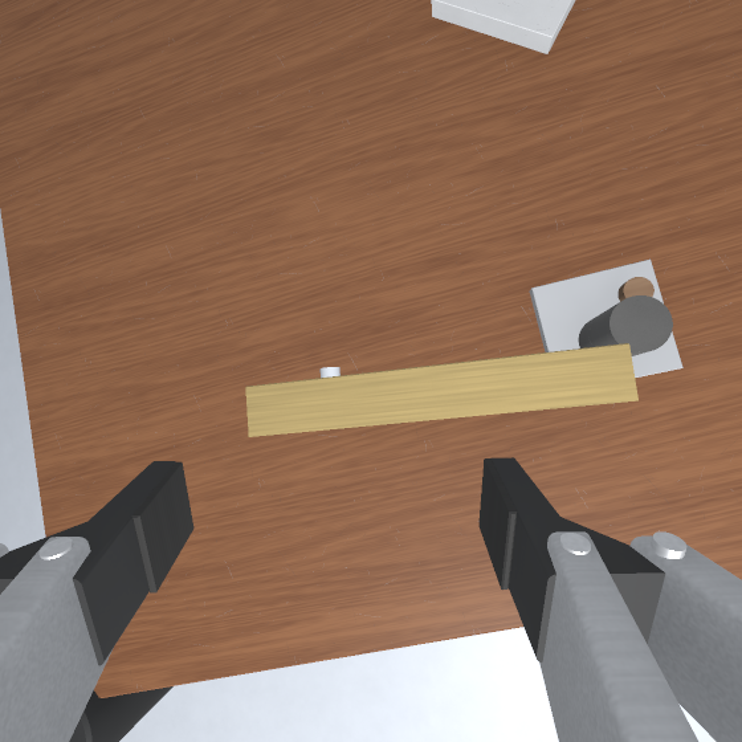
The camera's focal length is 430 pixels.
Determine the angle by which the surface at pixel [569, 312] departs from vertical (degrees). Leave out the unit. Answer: 90
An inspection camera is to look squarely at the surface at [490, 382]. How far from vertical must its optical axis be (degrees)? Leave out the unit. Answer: 0
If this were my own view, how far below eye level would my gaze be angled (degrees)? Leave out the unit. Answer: 79
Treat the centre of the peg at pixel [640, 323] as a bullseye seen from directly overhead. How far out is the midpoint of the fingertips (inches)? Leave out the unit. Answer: 7
